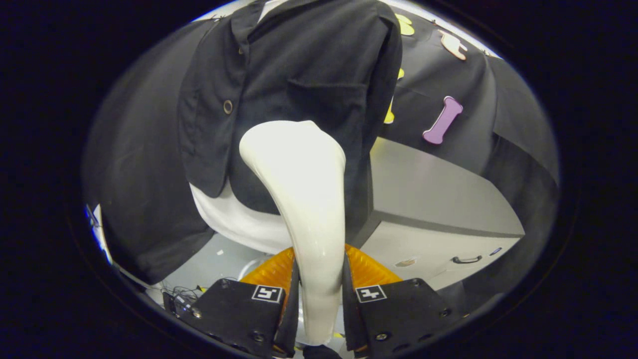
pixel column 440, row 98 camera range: 0.47 meters
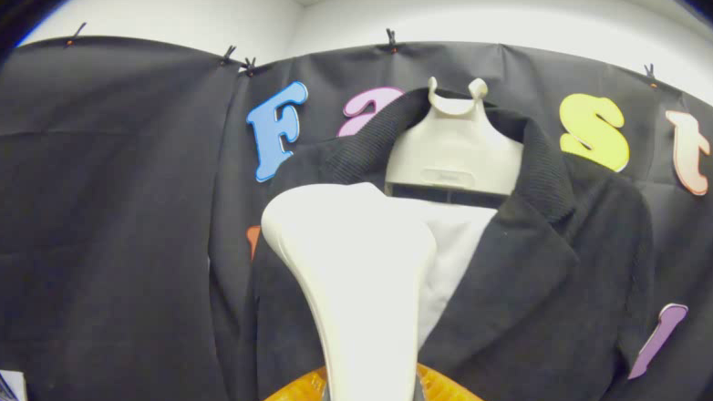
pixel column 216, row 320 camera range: 0.86 meters
